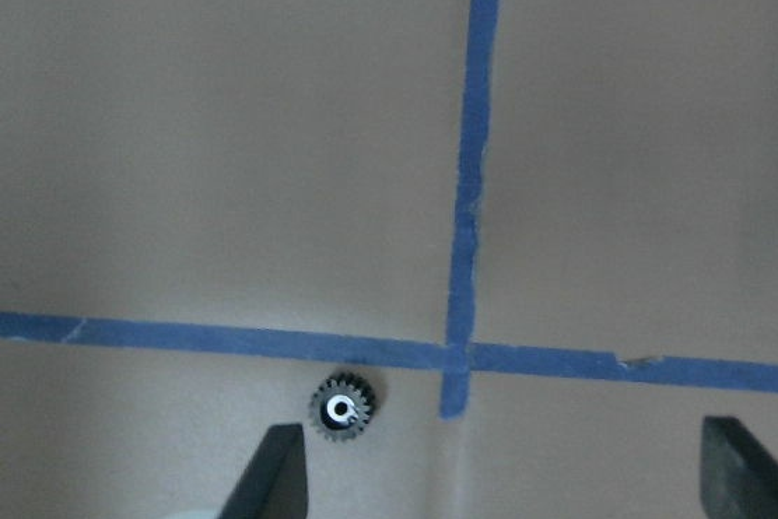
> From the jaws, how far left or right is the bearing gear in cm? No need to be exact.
5 centimetres to the left, approximately.
